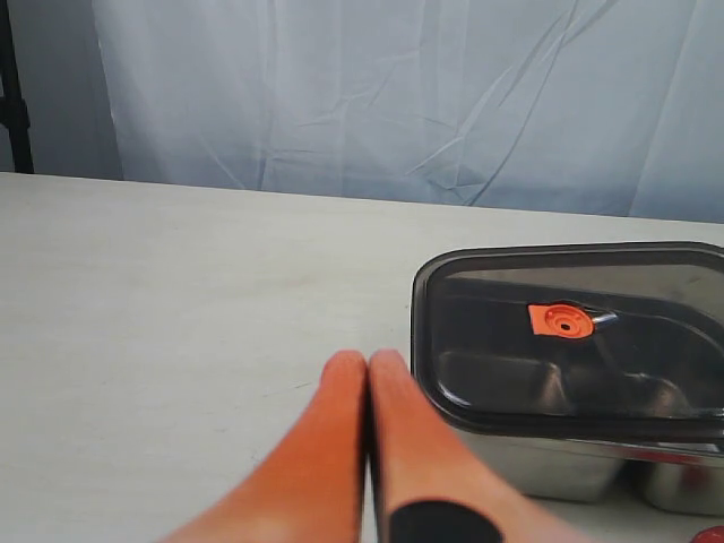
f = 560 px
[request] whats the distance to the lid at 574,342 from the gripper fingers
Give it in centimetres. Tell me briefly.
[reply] 25.6 cm in a straight line.
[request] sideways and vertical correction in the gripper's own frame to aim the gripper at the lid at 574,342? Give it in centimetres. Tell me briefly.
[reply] Move 12.8 cm to the right and 10.2 cm down.
